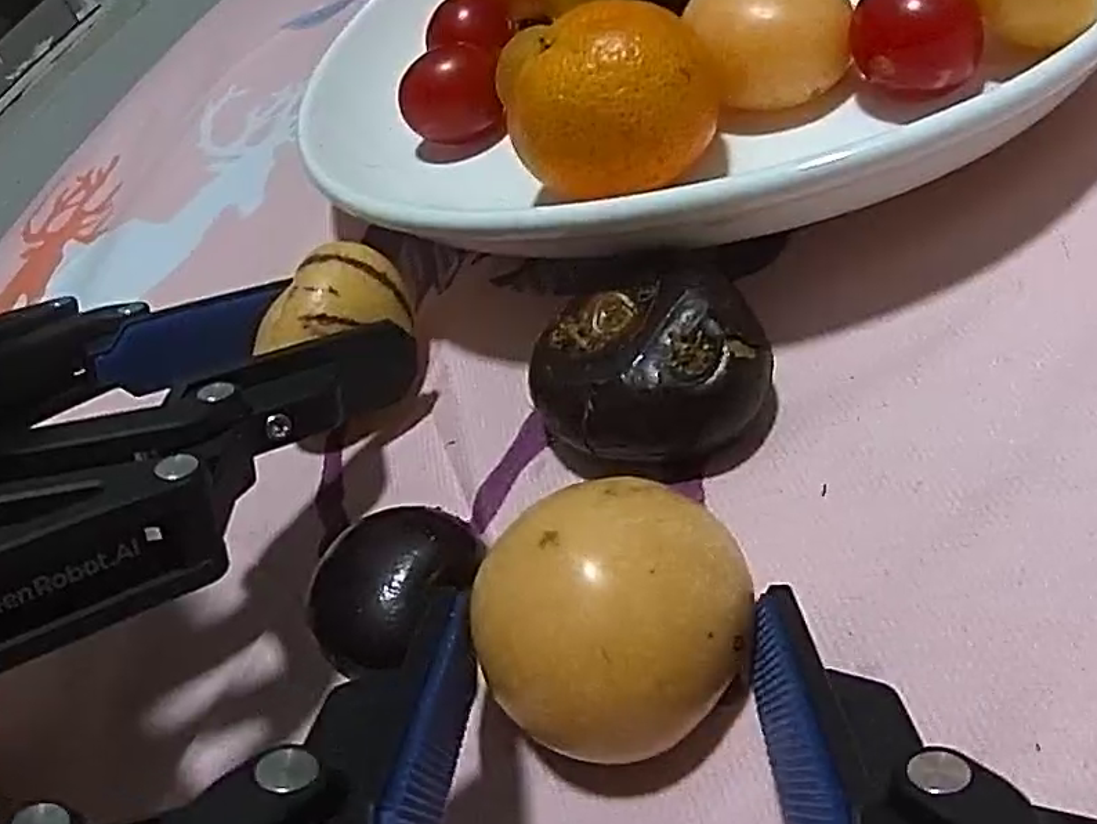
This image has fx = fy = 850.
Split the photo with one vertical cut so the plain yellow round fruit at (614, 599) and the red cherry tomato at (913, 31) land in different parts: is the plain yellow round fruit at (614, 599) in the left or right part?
left
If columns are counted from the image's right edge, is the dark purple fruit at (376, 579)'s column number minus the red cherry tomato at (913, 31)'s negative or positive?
positive
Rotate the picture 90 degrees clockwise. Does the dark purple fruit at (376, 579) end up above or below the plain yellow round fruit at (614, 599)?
above
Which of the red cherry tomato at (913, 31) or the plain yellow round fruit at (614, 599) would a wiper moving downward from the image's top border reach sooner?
the red cherry tomato
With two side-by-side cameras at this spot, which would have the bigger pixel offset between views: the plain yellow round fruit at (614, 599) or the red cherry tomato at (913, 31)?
the plain yellow round fruit
